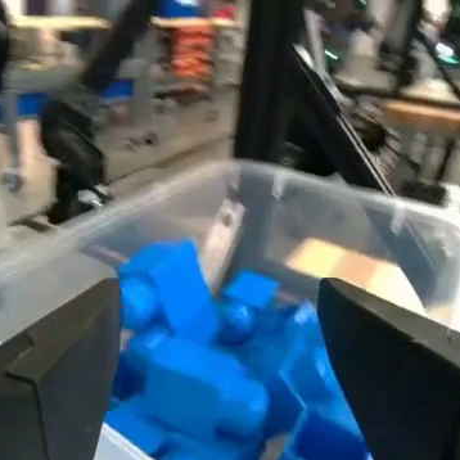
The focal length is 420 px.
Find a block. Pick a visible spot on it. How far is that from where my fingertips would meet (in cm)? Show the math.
Where the fingertips would meet: pixel (218, 302), depth ≈ 10.9 cm
Block: pixel (165, 291), depth ≈ 23.3 cm
Forward = object depth − fingertip depth = 23.3 − 10.9 = 12.4 cm
Right of the fingertips ≈ -1.8 cm
Down from the fingertips ≈ 1.5 cm
Total distance = √(forward² + right² + down²) = √(12.4² + (-1.8)² + 1.5²) = 12.6 cm
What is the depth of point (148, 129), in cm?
393.5
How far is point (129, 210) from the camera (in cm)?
25.0
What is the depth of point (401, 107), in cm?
145.9
